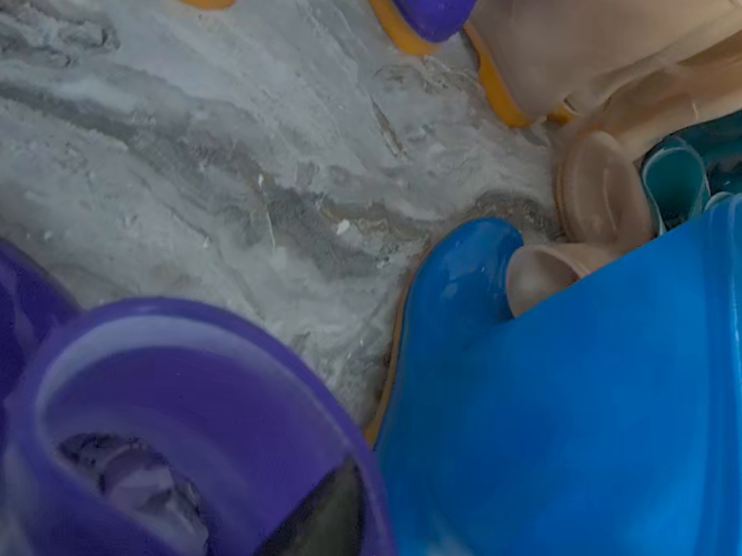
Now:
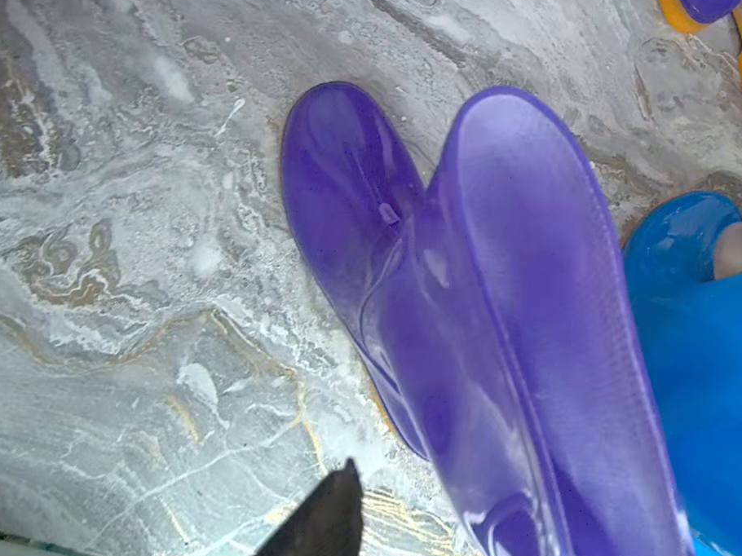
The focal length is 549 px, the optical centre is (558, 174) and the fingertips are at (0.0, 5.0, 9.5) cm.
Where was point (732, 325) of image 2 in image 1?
[546, 359]
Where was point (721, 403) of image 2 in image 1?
[563, 449]
